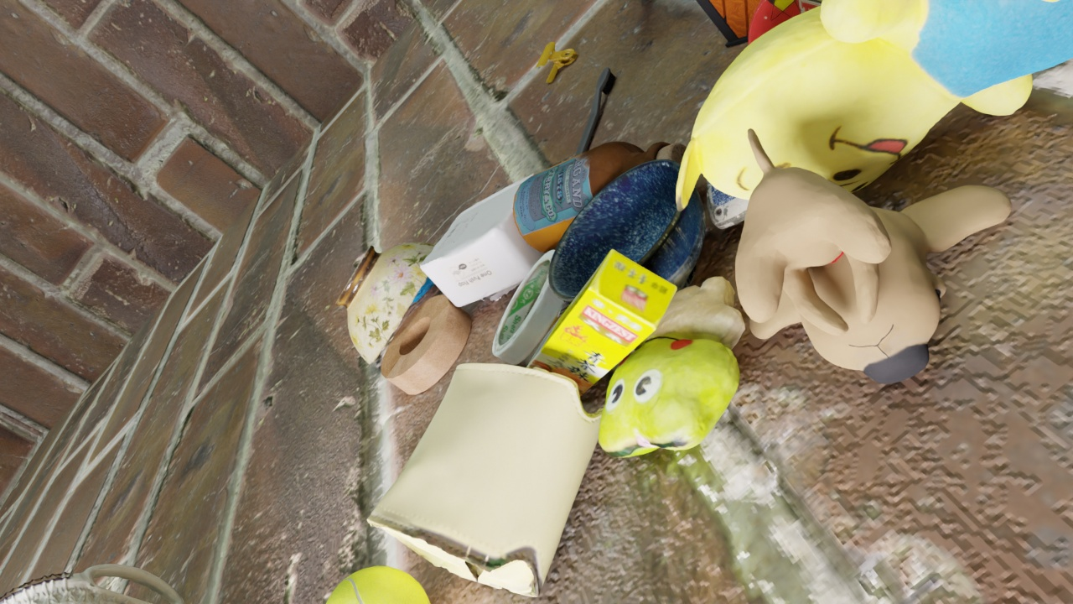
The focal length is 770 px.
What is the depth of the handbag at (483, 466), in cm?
45.5
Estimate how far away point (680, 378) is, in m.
0.401
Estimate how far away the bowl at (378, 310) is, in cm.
79.6
